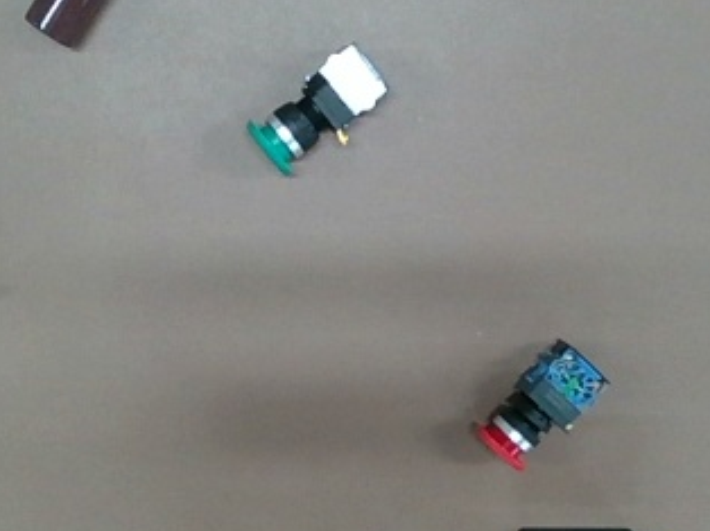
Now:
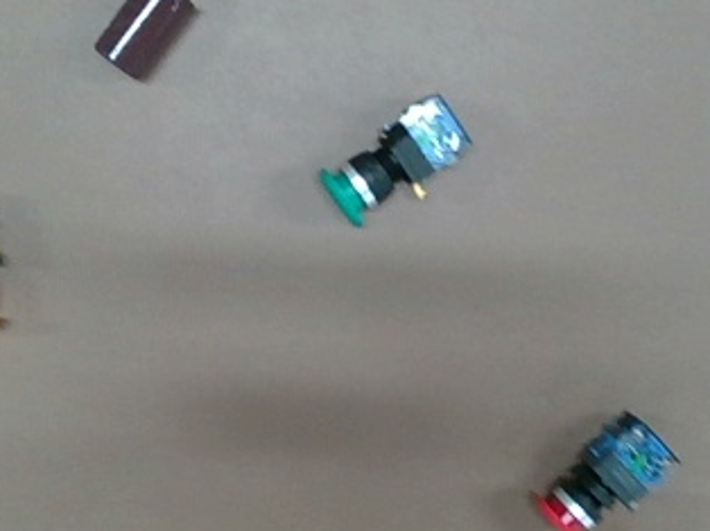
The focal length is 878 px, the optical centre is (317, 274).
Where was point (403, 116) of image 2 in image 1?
[323, 67]
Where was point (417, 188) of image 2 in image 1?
[340, 135]
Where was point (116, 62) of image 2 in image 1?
[46, 31]
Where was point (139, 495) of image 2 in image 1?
[99, 447]
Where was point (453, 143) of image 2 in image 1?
[372, 90]
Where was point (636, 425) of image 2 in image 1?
[567, 351]
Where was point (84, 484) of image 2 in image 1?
[47, 439]
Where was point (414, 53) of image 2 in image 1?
[332, 6]
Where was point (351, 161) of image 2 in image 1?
[276, 113]
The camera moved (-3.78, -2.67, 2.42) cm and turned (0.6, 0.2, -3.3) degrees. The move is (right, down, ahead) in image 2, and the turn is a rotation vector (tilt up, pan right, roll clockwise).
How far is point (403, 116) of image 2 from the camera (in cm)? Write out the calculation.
Match in image 1: (323, 67)
Lens distortion: small
Without the rotation = (323, 67) rotated by (-0.6, -0.2, 3.3) degrees = (332, 77)
Parallax in x = 332 - 403 = -71 px
Pixels from centre = 332 - 317 = 15 px
Depth = (focal length × move right - pixels from centre × move ahead) / parallax = (878 × (-3.78) - 15 × 2.42) / (-71) = (-3318.84 - 36.3) / (-71) = -3355.14 / (-71) = 47.3 cm
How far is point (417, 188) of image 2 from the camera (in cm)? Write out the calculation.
Match in image 1: (340, 135)
Lens distortion: small
Without the rotation = (340, 135) rotated by (-0.6, -0.2, 3.3) degrees = (345, 146)
Parallax in x = 345 - 417 = -72 px
Pixels from centre = 345 - 317 = 28 px
Depth = (focal length × move right - pixels from centre × move ahead) / parallax = (878 × (-3.78) - 28 × 2.42) / (-72) = (-3318.84 - 67.76) / (-72) = -3386.6 / (-72) = 47.0 cm
